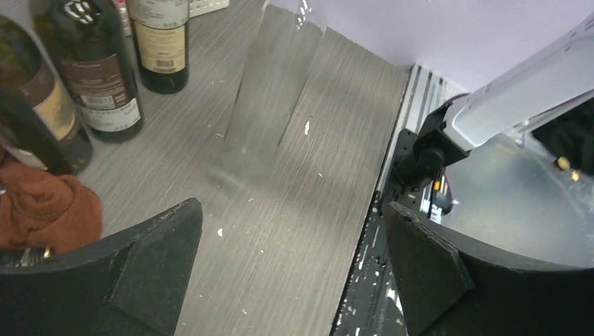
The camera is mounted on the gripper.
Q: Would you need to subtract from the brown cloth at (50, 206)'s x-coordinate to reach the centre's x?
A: no
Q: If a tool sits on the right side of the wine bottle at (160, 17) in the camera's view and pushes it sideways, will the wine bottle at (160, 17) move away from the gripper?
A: yes
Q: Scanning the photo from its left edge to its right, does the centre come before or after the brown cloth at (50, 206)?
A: after
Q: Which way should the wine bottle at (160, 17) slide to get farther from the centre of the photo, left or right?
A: left
